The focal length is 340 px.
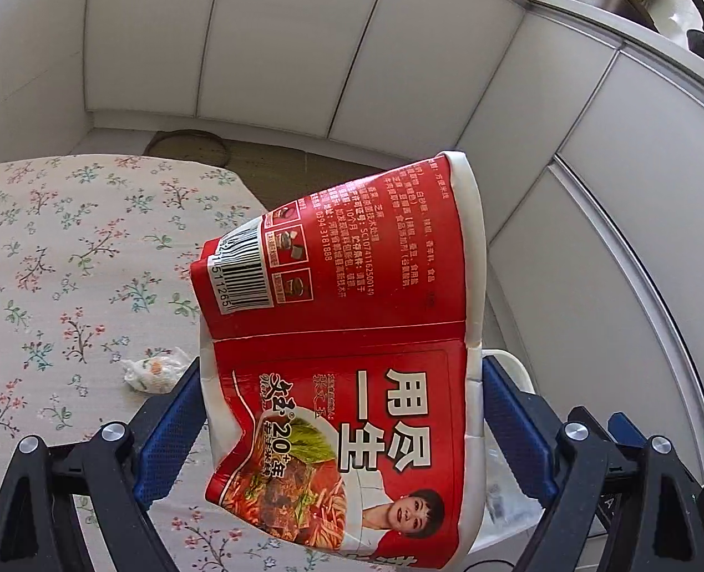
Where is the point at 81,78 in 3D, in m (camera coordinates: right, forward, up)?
(-0.794, 0.623, 0.597)

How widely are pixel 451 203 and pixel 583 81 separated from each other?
74.1 cm

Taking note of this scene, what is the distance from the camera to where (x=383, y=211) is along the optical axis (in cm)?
9.6

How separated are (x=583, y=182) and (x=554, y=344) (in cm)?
32.6

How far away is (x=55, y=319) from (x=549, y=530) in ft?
1.24

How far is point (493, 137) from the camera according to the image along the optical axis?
82.6 cm

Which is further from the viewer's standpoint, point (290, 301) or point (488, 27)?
point (488, 27)

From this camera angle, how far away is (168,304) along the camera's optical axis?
0.30 metres

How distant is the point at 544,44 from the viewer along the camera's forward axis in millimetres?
597

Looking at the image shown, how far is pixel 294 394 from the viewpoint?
0.10 m

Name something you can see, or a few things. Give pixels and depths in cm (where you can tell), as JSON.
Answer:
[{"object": "crumpled white paper ball", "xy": [153, 371], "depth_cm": 23.2}, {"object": "flowered tablecloth", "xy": [15, 268]}, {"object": "crushed red instant noodle cup", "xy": [348, 329], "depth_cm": 10.1}]

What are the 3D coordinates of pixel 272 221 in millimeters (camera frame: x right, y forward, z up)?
(-23, 96, 18)

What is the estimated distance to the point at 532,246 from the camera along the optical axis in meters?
0.68

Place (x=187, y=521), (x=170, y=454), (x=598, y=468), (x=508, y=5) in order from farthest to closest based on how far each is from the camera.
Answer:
1. (x=508, y=5)
2. (x=187, y=521)
3. (x=170, y=454)
4. (x=598, y=468)

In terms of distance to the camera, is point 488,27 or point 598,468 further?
point 488,27

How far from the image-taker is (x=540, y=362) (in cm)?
61.8

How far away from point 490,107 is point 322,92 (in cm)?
48.3

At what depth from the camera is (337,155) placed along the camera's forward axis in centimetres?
102.8
